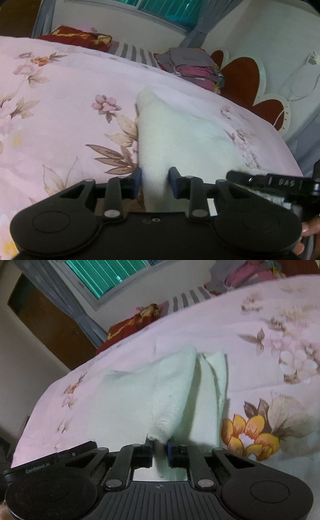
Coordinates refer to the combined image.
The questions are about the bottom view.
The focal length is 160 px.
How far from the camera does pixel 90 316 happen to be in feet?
5.73

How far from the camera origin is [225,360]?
0.647ft

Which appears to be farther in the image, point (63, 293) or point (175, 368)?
point (63, 293)

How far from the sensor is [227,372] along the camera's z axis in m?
0.19

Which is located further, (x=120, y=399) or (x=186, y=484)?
(x=120, y=399)

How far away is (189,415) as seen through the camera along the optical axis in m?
0.15

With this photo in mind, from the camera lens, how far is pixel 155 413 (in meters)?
0.15

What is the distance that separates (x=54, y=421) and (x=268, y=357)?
56.0 centimetres

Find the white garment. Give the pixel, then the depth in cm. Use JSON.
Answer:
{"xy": [160, 397], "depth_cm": 16.6}

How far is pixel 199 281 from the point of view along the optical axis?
1355mm

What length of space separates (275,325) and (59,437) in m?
0.52

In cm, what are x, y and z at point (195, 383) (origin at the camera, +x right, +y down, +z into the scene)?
(3.9, -0.8, 16.9)

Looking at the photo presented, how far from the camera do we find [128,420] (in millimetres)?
178

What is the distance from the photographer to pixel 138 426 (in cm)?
16.7

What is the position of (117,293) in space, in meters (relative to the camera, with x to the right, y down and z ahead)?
(-0.506, -1.162, 1.554)

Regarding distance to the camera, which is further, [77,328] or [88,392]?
[77,328]

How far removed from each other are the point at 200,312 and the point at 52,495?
395mm
